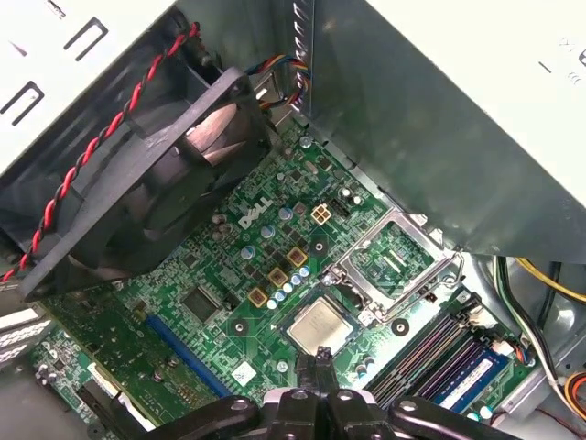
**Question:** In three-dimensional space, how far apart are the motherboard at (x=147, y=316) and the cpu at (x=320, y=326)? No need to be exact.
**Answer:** About 11 centimeters, straight-line.

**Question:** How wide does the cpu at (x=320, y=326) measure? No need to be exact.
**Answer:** About 3 centimeters.

